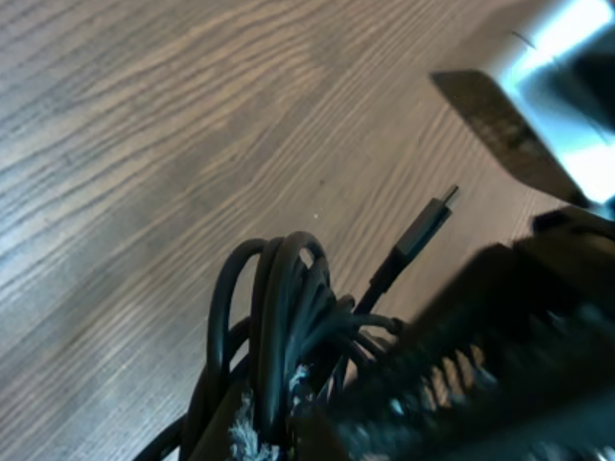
[request] Which is farther away in this picture, pixel <585, 181> or pixel <336, 253>?
[reply] pixel <336, 253>
[request] What depth would a depth sensor at the camera report for pixel <83, 253>, in inches? Leave out the unit.
[reply] 8.8
[request] Depth of pixel <575, 86> from the viewer, in inches? Leave out the unit.
[reply] 3.6
[request] Estimate how far from the lens pixel <422, 357> is. (in inches) Leave out the unit.
[reply] 5.3
[request] Estimate the distance from the camera to pixel <547, 76>. (in inches) Leave out the unit.
[reply] 3.6
